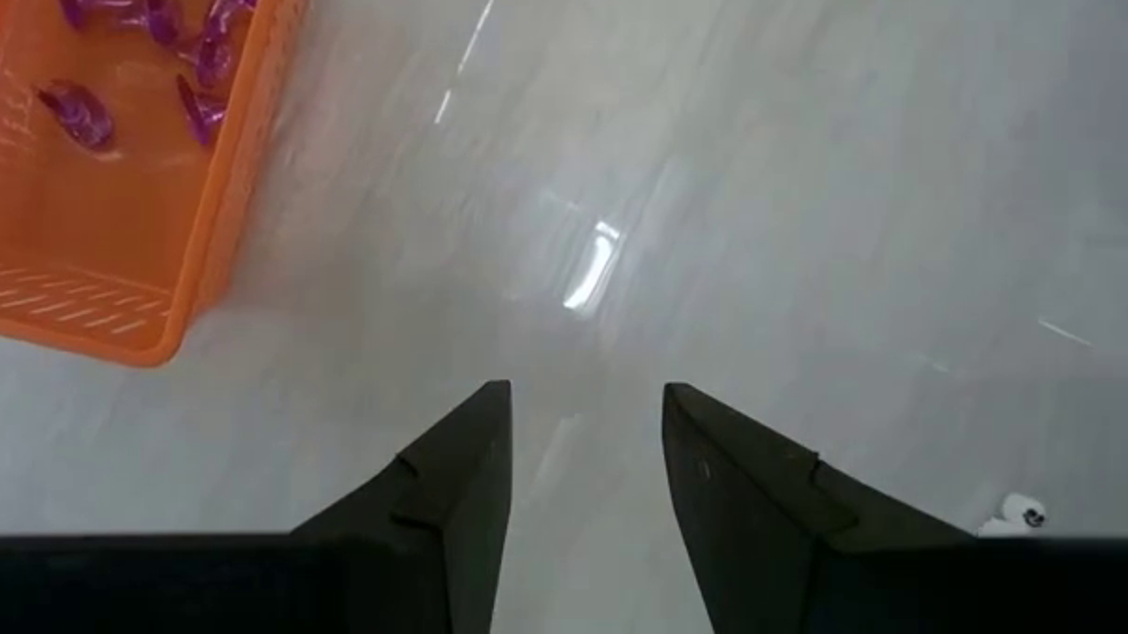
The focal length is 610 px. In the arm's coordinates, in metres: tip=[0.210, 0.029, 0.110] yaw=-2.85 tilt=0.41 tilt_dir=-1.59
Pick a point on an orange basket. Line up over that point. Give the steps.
Orange basket: pixel (86, 240)
Where the gripper would land: (523, 367)
Error right in the picture ≈ -0.148 m
Error up in the picture ≈ 0.046 m
Picture right, in the arm's axes = (cos(yaw), sin(yaw)) = (cos(-2.85), sin(-2.85)) = (-0.958, -0.287)
Picture up, in the arm's axes = (-sin(yaw), cos(yaw)) = (0.287, -0.958)
Move = error right × picture right + error up × picture up = -0.148 × (-0.958, -0.287) + 0.046 × (0.287, -0.958) = (0.155, -0.002) m
New position = tip + move = (0.210, 0.029) + (0.155, -0.002) = (0.365, 0.027) m
Length of the move = √(0.155² + (-0.002)²) = 0.155 m
Lined up already (within 0.02 m)? 0.155 ≥ 0.02, so no
